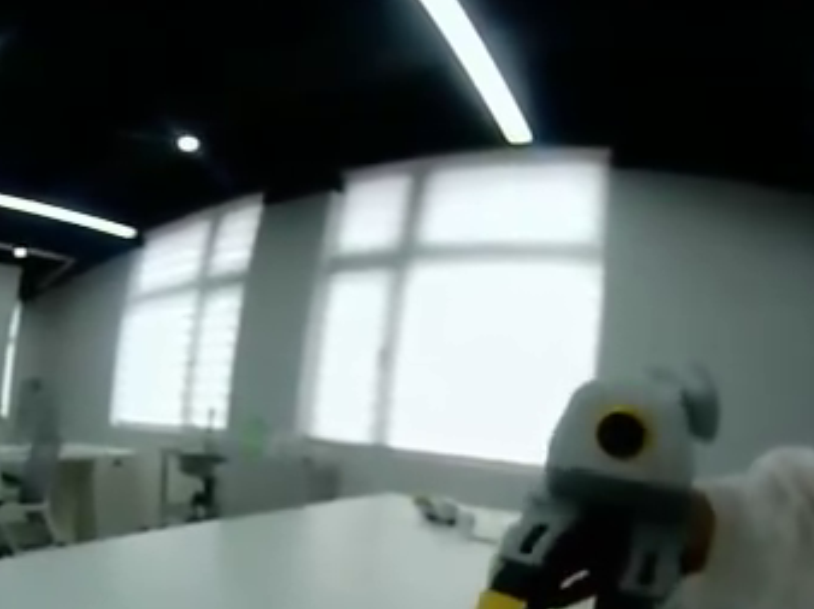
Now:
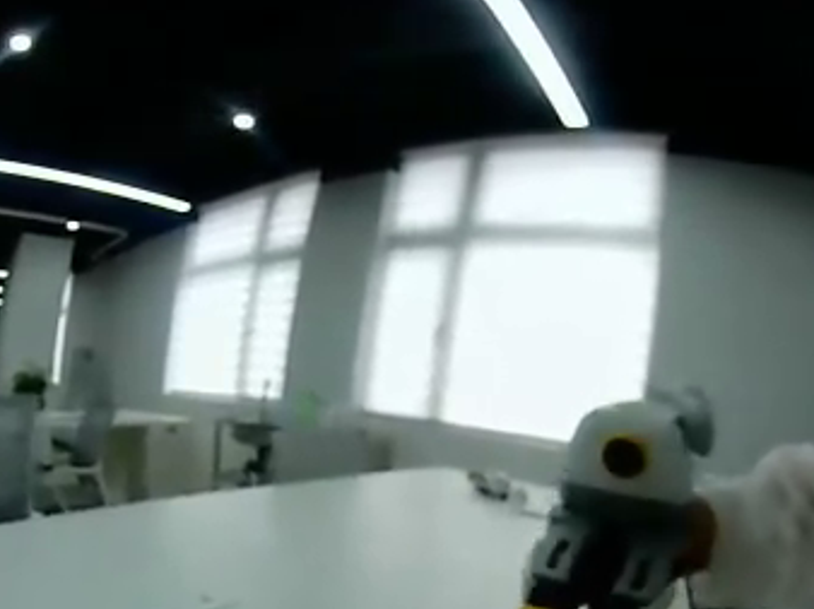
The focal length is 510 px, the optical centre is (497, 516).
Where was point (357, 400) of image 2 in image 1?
[302, 427]
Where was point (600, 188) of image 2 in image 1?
[543, 204]
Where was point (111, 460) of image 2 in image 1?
[59, 496]
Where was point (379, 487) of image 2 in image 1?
[326, 517]
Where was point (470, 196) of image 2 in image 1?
[413, 215]
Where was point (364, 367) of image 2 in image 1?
[309, 392]
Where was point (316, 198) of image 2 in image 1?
[260, 221]
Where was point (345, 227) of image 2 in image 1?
[288, 250]
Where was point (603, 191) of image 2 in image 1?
[546, 207]
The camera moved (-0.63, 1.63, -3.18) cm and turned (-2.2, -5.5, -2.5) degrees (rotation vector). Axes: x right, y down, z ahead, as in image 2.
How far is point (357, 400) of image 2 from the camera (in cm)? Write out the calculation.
Match in image 1: (302, 427)
Lens distortion: too large to triangulate
Estimated depth ≈ 287.3 cm
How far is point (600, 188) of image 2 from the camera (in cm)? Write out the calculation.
Match in image 1: (543, 204)
Lens distortion: too large to triangulate
Estimated depth ≈ 217.5 cm
